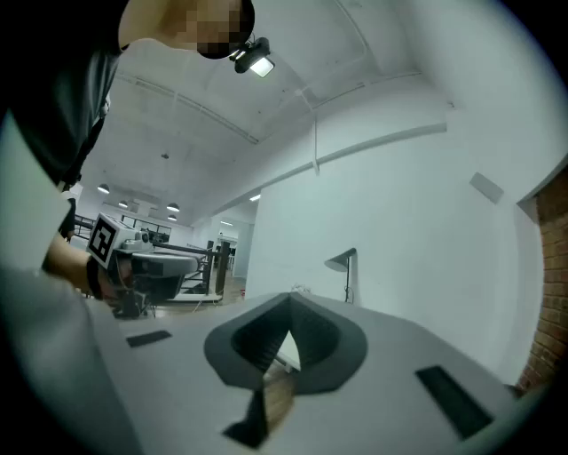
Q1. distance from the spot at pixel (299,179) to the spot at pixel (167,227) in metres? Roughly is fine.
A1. 7.6 meters.

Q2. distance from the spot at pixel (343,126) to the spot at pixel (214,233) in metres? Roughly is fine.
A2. 4.8 meters.

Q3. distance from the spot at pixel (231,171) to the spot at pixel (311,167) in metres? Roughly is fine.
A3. 3.0 meters.

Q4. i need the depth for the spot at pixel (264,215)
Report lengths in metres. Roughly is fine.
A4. 1.8 meters.

